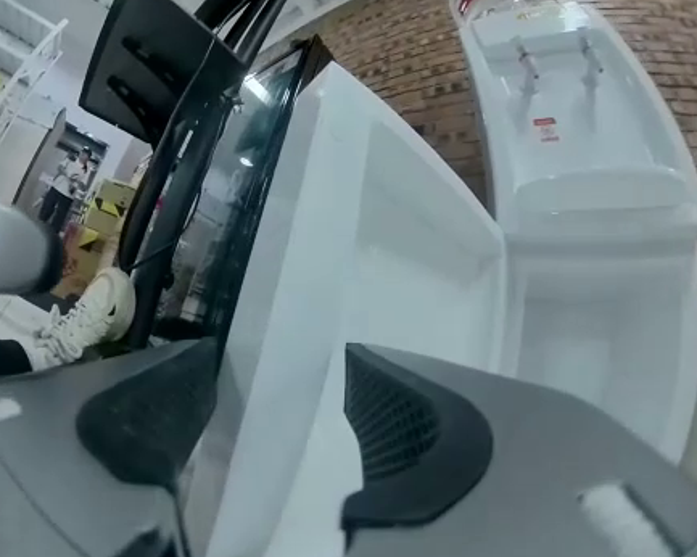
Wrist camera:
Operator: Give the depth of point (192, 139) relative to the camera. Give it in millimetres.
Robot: Estimated at 323 millimetres.
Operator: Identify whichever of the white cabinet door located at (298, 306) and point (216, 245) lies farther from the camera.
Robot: Point (216, 245).
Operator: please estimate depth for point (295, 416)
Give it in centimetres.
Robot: Maybe 9.5 centimetres.
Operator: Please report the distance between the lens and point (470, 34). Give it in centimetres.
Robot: Around 31.3 centimetres.
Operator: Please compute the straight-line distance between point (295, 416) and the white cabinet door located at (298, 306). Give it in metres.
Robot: About 0.046 metres apart.
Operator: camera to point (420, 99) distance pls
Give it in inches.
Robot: About 30.5 inches from the camera.
